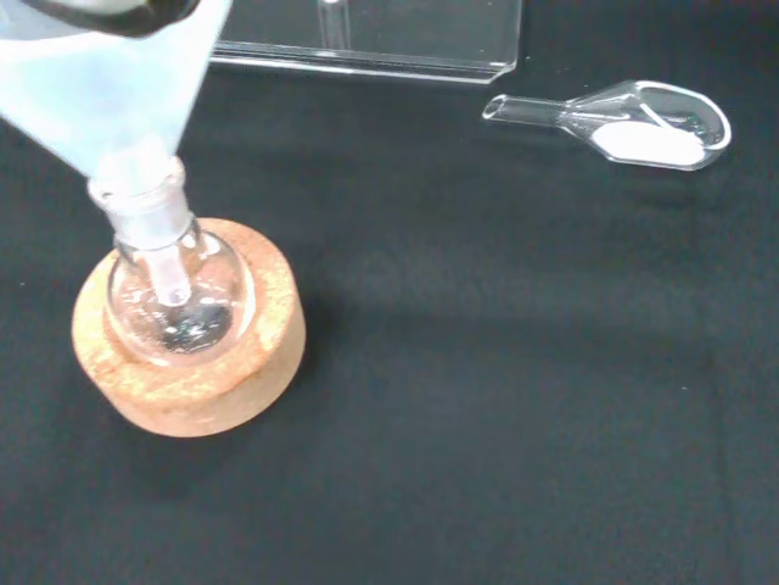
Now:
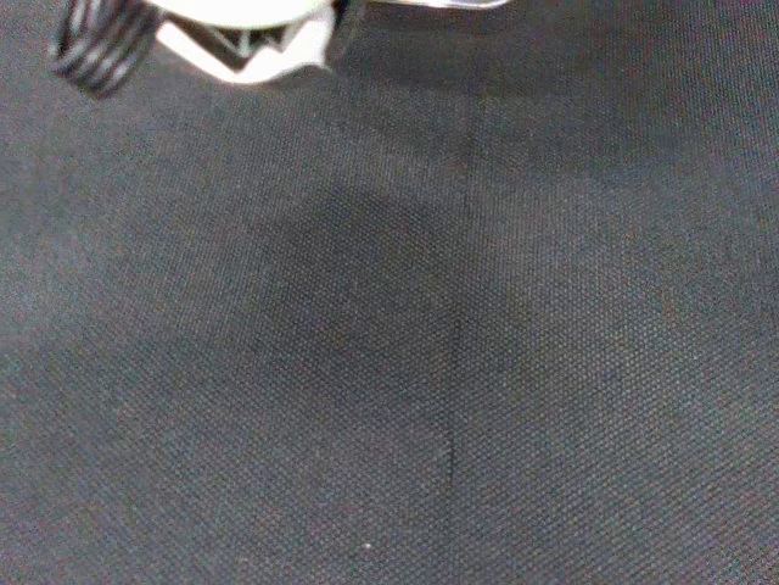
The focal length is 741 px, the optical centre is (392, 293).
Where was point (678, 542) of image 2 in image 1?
out of view
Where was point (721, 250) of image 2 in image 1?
out of view
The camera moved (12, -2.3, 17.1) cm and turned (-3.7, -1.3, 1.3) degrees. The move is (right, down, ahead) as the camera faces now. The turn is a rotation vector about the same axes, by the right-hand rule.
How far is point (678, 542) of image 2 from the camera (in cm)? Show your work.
Same point in image 1: out of view, so can't triangulate
Depth by eye ≈ 10.5 cm
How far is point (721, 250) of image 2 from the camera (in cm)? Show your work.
Same point in image 1: out of view, so can't triangulate
Depth by eye ≈ 12.7 cm
